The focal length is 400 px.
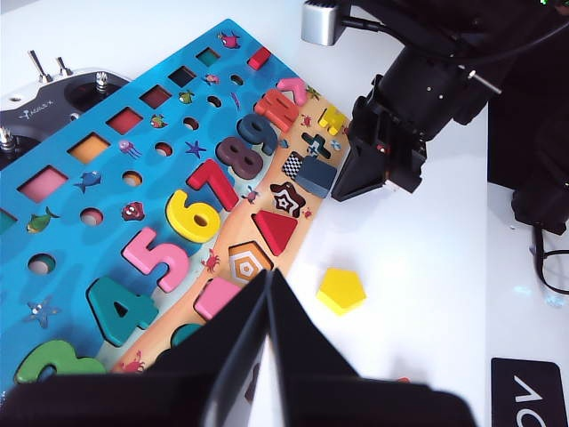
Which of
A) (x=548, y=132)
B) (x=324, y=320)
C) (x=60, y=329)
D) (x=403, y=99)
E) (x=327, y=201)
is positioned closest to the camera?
(x=60, y=329)

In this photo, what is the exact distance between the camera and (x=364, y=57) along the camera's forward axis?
1.945 ft

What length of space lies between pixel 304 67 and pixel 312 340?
49.1 centimetres

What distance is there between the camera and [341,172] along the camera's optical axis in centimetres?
30.5

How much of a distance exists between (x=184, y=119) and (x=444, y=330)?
0.269 meters

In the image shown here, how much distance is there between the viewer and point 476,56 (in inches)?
9.06

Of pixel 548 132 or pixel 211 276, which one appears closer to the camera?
pixel 211 276

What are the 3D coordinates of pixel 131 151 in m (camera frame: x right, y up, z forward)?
(-0.116, 0.045, 0.293)

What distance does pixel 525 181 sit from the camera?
513 millimetres

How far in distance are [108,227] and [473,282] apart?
0.977ft

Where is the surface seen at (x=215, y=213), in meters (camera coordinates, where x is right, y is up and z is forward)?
(-0.056, 0.000, 0.294)

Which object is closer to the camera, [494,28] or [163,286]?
[494,28]

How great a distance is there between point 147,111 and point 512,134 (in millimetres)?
520

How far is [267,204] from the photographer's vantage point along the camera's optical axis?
334mm

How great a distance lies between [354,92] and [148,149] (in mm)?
304

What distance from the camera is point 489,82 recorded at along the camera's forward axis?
0.242m

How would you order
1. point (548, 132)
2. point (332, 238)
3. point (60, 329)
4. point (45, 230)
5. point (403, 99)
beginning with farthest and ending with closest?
point (548, 132) > point (332, 238) > point (403, 99) > point (45, 230) > point (60, 329)

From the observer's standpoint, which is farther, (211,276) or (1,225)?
(211,276)

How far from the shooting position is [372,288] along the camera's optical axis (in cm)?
32.6

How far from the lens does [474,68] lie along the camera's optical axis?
23.8cm

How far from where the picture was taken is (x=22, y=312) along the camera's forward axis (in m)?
0.209

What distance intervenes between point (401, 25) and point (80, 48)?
309mm

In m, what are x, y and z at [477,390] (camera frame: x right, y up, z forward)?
(0.134, -0.127, 0.292)
